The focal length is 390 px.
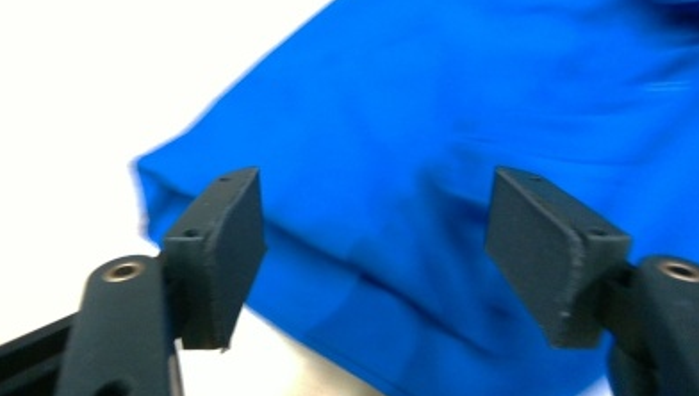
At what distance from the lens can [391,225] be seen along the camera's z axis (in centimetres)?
14.8

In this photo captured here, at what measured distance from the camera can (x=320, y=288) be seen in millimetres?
143

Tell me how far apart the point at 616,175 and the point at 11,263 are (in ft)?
0.81

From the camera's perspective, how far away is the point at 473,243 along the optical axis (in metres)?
0.14

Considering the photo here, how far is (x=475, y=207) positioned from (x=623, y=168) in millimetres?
61

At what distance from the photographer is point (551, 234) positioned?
7.7cm

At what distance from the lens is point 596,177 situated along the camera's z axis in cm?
14.6

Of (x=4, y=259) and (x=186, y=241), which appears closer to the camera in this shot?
(x=186, y=241)

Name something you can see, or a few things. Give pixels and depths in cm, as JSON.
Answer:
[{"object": "blue cloth", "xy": [466, 120], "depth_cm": 16.9}]

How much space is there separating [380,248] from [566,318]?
76mm

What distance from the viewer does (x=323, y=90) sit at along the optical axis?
18.2 cm

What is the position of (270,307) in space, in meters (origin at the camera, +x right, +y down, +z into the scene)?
(-0.029, 0.040, 0.141)

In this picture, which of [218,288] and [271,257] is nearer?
[218,288]

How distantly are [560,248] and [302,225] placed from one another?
0.10m

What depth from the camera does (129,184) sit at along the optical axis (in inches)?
6.82

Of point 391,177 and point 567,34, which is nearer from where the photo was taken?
point 391,177

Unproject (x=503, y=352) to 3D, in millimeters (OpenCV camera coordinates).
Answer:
(48, 48, 121)

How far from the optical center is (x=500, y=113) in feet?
0.56
